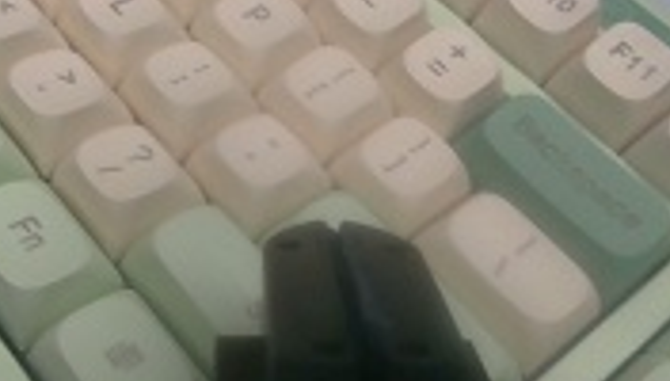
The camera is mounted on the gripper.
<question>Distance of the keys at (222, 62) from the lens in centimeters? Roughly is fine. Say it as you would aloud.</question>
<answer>Fourteen centimetres.</answer>
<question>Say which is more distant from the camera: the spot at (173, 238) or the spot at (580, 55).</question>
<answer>The spot at (580, 55).</answer>
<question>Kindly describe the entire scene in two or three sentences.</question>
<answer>A keyboard fills the view at an angle, with mostly cream-coloured keycaps and several in shades of green. Dark gripper fingers extend upward from the bottom edge, in front of some of the keys. Some of the key markings are legible, while others are too blurred to read.</answer>
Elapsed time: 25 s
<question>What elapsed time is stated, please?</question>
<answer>The stated elapsed time is 25 s.</answer>
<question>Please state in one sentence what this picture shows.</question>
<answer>The picture shows a close view of part of a keyboard with cream and green keycaps, with dark gripper fingers at the bottom edge.</answer>
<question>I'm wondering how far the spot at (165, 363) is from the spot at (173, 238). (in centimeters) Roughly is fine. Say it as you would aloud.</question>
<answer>Two centimetres.</answer>
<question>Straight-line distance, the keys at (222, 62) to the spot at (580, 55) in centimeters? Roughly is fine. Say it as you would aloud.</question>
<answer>Six centimetres.</answer>
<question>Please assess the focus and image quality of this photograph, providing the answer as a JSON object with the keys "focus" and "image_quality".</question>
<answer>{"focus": "soft and blurry", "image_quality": "low, with little fine detail"}</answer>
